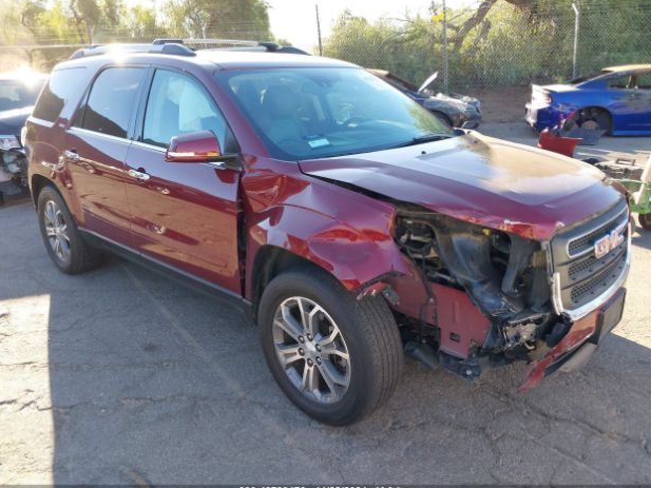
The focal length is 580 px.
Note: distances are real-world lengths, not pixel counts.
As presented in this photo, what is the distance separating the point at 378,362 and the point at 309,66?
7.33ft

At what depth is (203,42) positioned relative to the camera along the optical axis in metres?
5.10

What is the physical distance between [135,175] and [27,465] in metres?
1.87

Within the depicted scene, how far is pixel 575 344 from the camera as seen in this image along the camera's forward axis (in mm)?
2733

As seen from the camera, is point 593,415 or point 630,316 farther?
point 630,316

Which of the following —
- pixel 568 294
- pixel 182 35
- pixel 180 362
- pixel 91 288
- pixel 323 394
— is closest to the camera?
pixel 568 294

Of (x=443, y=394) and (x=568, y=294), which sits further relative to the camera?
(x=443, y=394)

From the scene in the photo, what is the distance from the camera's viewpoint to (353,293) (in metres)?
2.65

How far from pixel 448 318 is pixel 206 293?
1660 mm

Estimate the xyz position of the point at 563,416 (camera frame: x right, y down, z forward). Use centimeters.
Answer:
(127, 92, 305)

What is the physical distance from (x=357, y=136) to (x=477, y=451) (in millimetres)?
1885

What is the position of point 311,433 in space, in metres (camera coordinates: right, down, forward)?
(-0.07, 0.99, 3.01)

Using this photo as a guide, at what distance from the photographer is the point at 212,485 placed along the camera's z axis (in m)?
2.67

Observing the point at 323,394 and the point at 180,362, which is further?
the point at 180,362

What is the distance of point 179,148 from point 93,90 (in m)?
1.97

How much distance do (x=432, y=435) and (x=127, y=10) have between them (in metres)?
21.6

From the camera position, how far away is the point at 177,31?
18935 millimetres

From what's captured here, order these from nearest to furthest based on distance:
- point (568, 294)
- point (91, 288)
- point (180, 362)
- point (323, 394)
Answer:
point (568, 294) → point (323, 394) → point (180, 362) → point (91, 288)

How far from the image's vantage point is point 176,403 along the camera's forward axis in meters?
3.32

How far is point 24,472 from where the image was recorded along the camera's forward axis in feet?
9.23

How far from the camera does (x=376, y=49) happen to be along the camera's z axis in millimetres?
16364

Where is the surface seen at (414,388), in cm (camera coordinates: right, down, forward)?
(52, 84, 335)

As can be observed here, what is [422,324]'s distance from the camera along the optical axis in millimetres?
2878
